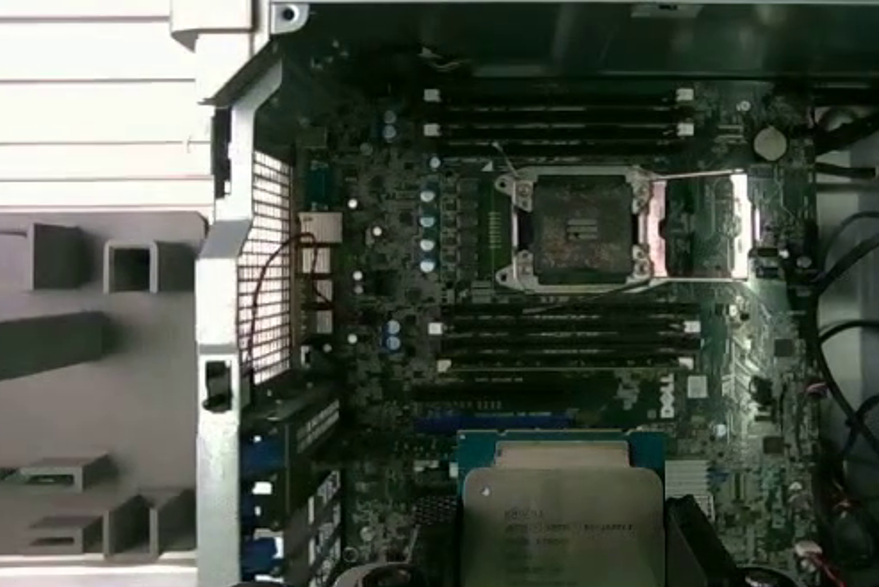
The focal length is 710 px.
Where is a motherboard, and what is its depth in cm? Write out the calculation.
Position in the image: (560, 256)
Edge pixels: (303, 318), (795, 324)
Span in pixels = sqrt((795 - 303)^2 + (324 - 318)^2) = 492 px
Physical span ≈ 29.1 cm
Depth = focal length * physical span / span in pixels = 710 * 29.1 / 492 = 42.0 cm
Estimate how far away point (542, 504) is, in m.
0.149
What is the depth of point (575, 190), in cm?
42.2
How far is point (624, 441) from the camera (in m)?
0.162
